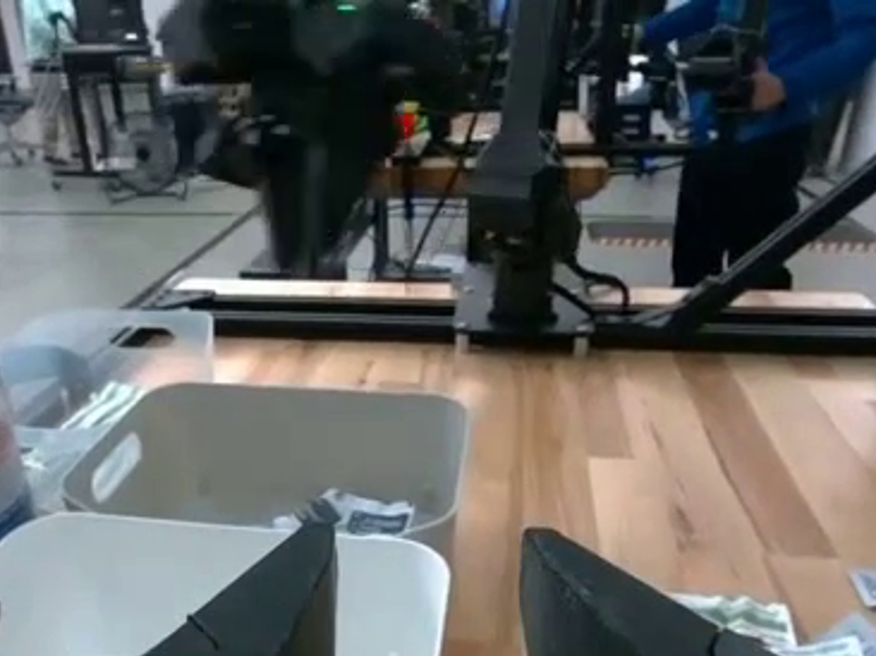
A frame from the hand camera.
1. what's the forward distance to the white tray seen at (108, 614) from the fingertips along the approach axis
about 21.6 cm
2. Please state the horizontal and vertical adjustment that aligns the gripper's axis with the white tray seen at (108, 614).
left: 13.4 cm; down: 14.6 cm
